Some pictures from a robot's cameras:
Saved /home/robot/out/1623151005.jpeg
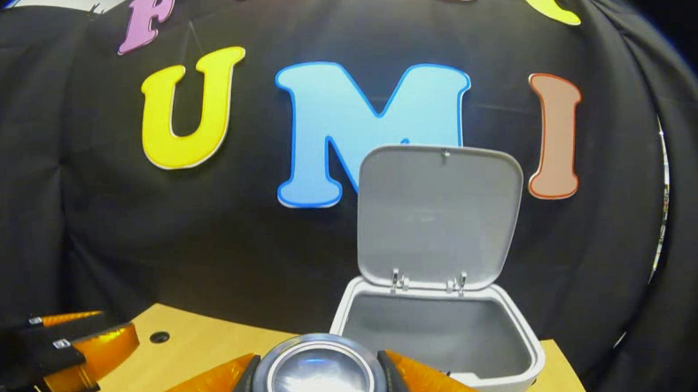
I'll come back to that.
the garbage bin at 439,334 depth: 13.9 inches
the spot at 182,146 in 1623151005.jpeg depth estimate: 20.7 inches
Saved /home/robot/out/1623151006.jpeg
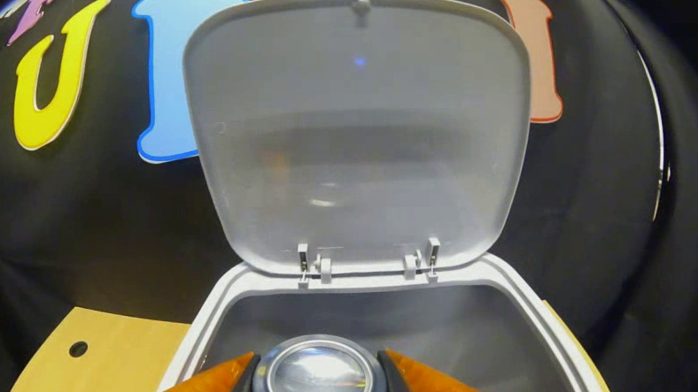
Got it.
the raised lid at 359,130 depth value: 5.9 inches
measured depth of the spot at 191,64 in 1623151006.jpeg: 4.8 inches
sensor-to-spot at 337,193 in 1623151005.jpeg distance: 19.5 inches
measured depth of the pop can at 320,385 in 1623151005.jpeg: 3.8 inches
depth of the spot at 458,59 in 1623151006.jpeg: 5.0 inches
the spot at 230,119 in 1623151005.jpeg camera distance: 20.0 inches
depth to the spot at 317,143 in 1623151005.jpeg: 19.1 inches
